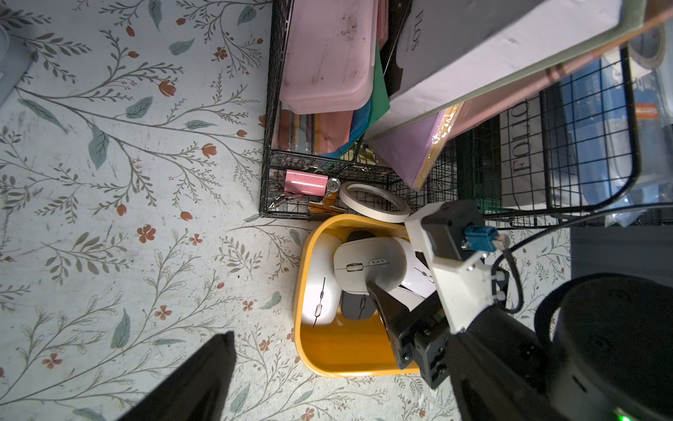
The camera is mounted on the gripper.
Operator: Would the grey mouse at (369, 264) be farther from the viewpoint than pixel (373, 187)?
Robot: no
